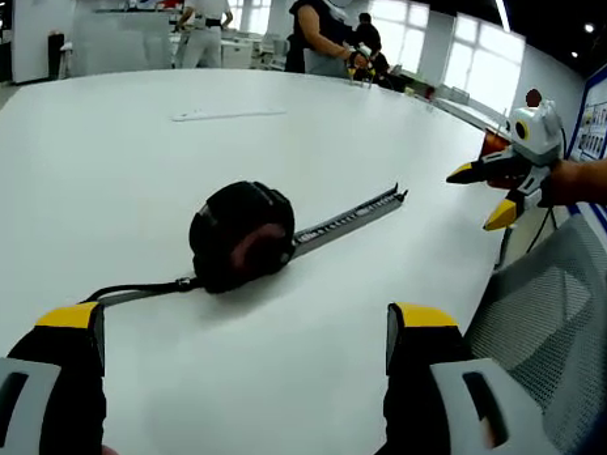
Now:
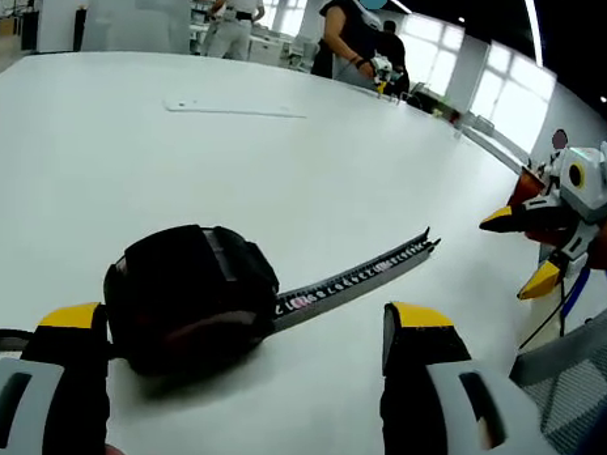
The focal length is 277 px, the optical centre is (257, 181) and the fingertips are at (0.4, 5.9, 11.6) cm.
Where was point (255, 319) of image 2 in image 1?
[285, 236]
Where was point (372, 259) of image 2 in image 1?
[354, 208]
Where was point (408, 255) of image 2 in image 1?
[382, 204]
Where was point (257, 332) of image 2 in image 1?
[286, 248]
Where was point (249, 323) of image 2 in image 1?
[280, 238]
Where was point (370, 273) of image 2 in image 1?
[354, 217]
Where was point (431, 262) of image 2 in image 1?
[402, 208]
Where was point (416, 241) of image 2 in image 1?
[388, 193]
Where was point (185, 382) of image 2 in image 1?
[236, 299]
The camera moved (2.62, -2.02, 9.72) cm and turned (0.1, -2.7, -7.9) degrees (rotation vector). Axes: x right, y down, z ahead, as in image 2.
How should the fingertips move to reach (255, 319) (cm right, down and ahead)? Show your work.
In image 1: (285, 236)
Lens distortion: too large to triangulate
Depth ≈ 12.2 cm
Right of the camera ≈ -0.1 cm
Down from the camera ≈ 6.7 cm
From the fingertips = (right, down, depth) - fingertips = (-0.1, 6.7, 12.2) - (0.4, 5.9, 11.6) = (-0.5, 0.8, 0.6) cm
Between the fingers? maybe
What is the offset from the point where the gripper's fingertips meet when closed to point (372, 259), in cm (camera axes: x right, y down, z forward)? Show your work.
In image 1: (354, 208)
Lens distortion: too large to triangulate
Depth ≈ 24.4 cm
Right of the camera ≈ 11.1 cm
Down from the camera ≈ 7.6 cm
From the fingertips = (right, down, depth) - fingertips = (11.1, 7.6, 24.4) - (0.4, 5.9, 11.6) = (10.7, 1.7, 12.8) cm
Between the fingers? no
